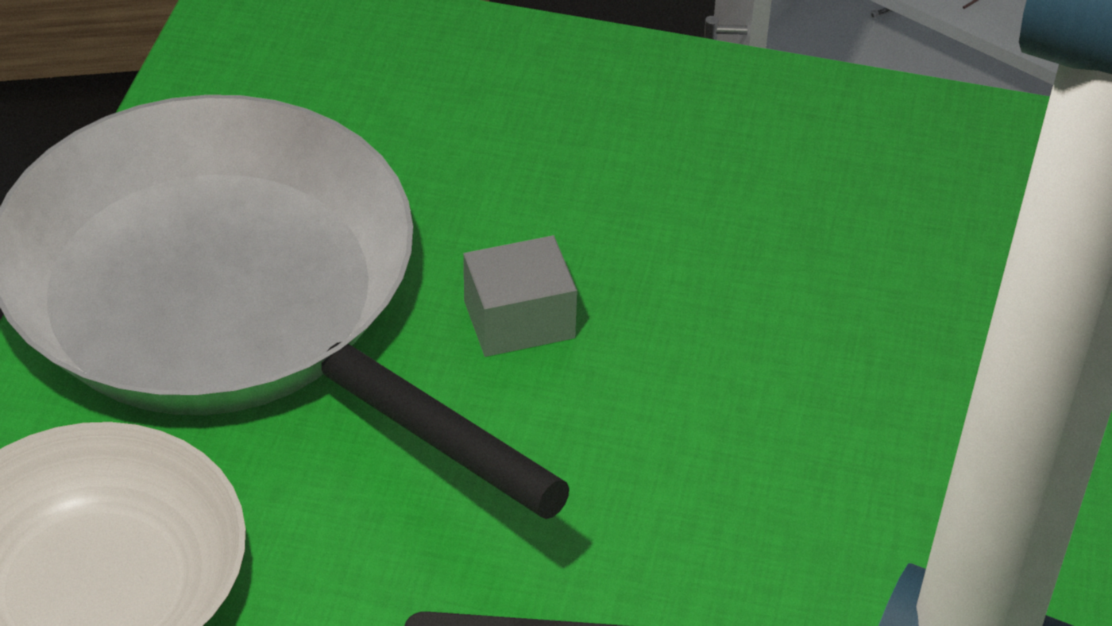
Operator: Work out how far the block seen at (x=519, y=295) is from the camera's viewpoint.
Robot: 1.3 metres.
Operator: Let me know the depth of the pan seen at (x=226, y=268).
Robot: 1.3 metres.
Operator: Kindly provide the distance between the block seen at (x=519, y=295) and the spot at (x=142, y=185).
Robot: 0.3 metres.
Operator: Please determine how far apart the spot at (x=342, y=282) and the spot at (x=111, y=458) are.
Robot: 0.2 metres.
Operator: Is the spot at (x=886, y=481) in excess of 0.9 metres from the lens? Return a boolean.
Robot: True
Operator: how far away is the pan seen at (x=226, y=268) from the spot at (x=277, y=141)
Robot: 0.1 metres.
